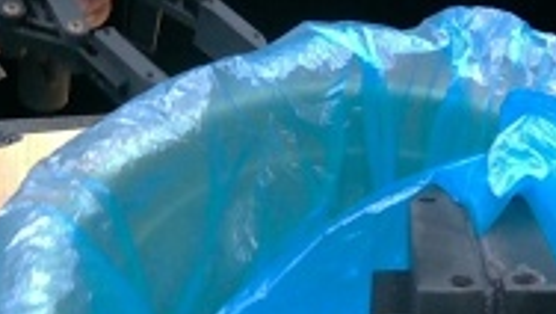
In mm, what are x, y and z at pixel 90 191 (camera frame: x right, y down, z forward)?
(-54, 10, 204)

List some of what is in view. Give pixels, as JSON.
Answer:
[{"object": "small peak", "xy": [524, 161]}]

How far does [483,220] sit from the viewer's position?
9.9 cm

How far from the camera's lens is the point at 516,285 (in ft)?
0.25

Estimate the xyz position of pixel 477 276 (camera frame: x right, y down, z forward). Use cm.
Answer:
(2.6, 1.5, 8.0)

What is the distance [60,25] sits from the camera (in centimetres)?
27.1

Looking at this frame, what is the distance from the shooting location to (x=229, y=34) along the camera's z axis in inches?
12.03

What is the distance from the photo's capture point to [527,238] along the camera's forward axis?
8.8cm

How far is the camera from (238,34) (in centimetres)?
30.1

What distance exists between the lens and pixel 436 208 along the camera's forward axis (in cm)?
10.6

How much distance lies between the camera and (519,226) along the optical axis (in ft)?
0.31
